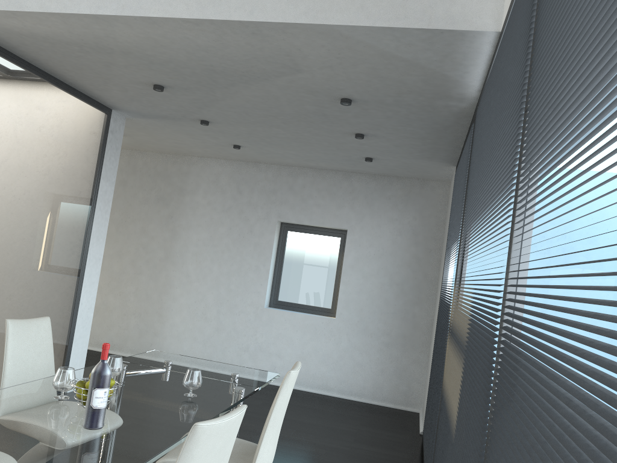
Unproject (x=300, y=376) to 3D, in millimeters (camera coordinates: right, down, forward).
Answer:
(-99, 1755, 6472)

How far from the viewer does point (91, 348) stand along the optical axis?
23.1 ft

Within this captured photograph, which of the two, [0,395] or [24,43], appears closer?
[0,395]

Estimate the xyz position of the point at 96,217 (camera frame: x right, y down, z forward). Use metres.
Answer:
(-2.02, -0.13, 5.09)

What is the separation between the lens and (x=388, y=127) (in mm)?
4393

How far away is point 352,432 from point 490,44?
3698 mm

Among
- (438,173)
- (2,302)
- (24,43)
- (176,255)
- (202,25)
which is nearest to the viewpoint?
(202,25)

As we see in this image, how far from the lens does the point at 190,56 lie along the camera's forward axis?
3431 millimetres

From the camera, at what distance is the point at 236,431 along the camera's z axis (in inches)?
72.3

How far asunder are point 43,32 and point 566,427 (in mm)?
3649

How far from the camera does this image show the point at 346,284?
6.46 m

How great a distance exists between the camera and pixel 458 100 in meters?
3.53

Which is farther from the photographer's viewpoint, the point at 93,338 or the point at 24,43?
the point at 93,338

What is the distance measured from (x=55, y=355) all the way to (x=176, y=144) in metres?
2.78

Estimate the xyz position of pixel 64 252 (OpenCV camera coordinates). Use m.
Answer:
(-2.15, 0.18, 4.70)

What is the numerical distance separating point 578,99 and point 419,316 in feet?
18.1

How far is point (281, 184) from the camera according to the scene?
22.1 ft

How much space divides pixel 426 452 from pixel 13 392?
3.01 metres

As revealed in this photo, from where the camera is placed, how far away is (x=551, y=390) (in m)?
0.86

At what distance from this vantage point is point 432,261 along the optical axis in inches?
248

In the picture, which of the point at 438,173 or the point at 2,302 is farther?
the point at 438,173

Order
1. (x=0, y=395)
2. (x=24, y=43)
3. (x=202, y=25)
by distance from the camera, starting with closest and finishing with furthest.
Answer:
(x=0, y=395), (x=202, y=25), (x=24, y=43)

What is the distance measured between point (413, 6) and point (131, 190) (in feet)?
17.7
